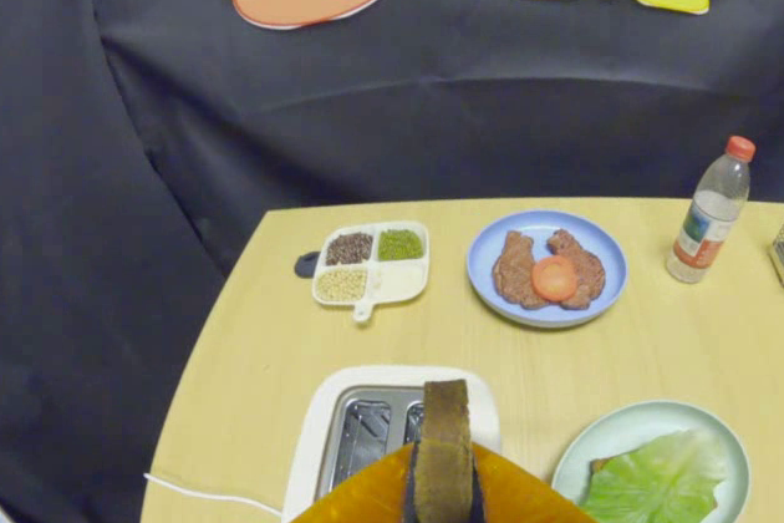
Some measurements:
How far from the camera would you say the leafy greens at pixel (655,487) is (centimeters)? 28.5
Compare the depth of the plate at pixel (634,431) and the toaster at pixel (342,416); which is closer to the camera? toaster
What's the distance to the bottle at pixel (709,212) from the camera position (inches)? 15.7
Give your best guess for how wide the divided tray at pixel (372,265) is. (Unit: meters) 0.158
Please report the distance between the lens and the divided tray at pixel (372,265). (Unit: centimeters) 52.6
